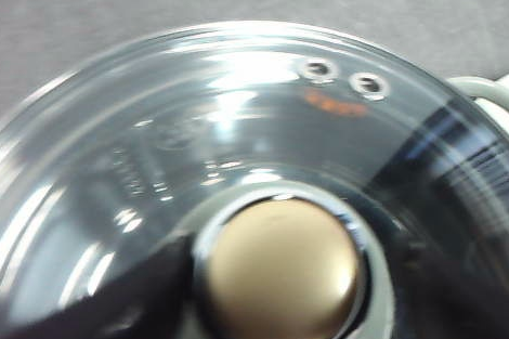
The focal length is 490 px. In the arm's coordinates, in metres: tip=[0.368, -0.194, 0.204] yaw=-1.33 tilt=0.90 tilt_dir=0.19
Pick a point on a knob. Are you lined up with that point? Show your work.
Knob: at (282, 278)
Spot straight below the gripper: (294, 247)
Error right in the picture ≈ -0.004 m
Error up in the picture ≈ -0.010 m
Picture right, in the arm's axes = (cos(yaw), sin(yaw)) = (cos(-1.33), sin(-1.33)) = (0.238, -0.971)
Picture up, in the arm's axes = (-sin(yaw), cos(yaw)) = (0.971, 0.238)
Move = error right × picture right + error up × picture up = -0.004 × (0.238, -0.971) + (-0.010) × (0.971, 0.238) = (-0.011, 0.002) m
New position = tip + move = (0.368, -0.194) + (-0.011, 0.002) = (0.357, -0.192) m
Length of the move = √((-0.011)² + 0.002²) = 0.011 m
Lined up (within 0.02 m)? 0.011 < 0.02, so yes
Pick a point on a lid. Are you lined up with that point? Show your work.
Lid: at (212, 104)
Spot straight below the gripper: (294, 247)
Error right in the picture ≈ -0.033 m
Error up in the picture ≈ 0.082 m
Picture right, in the arm's axes = (cos(yaw), sin(yaw)) = (cos(-1.33), sin(-1.33)) = (0.238, -0.971)
Picture up, in the arm's axes = (-sin(yaw), cos(yaw)) = (0.971, 0.238)
Move = error right × picture right + error up × picture up = -0.033 × (0.238, -0.971) + 0.082 × (0.971, 0.238) = (0.072, 0.052) m
New position = tip + move = (0.368, -0.194) + (0.072, 0.052) = (0.440, -0.142) m
Length of the move = √(0.072² + 0.052²) = 0.089 m
Lined up (within 0.02 m)? 0.089 ≥ 0.02, so no
